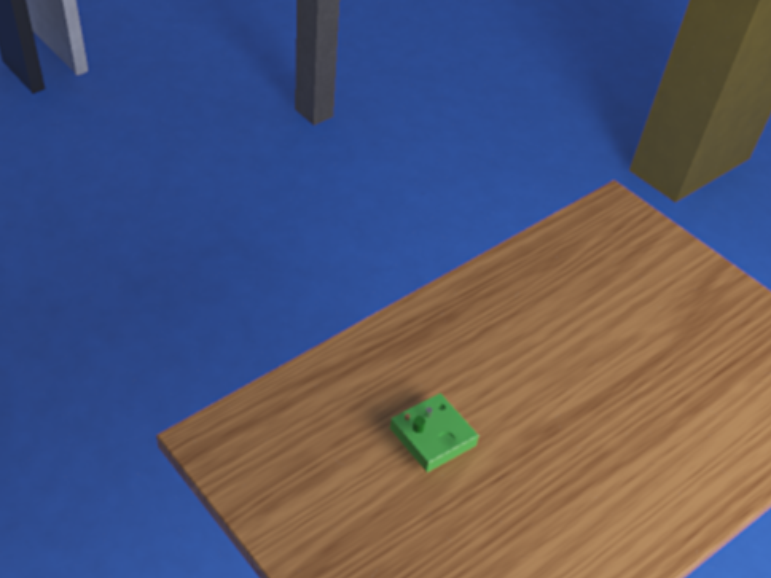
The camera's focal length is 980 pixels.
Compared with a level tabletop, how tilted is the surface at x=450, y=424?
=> approximately 1°
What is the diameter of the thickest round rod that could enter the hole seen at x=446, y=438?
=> approximately 0.8 inches
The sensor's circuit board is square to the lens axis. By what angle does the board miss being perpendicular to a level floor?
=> approximately 46°
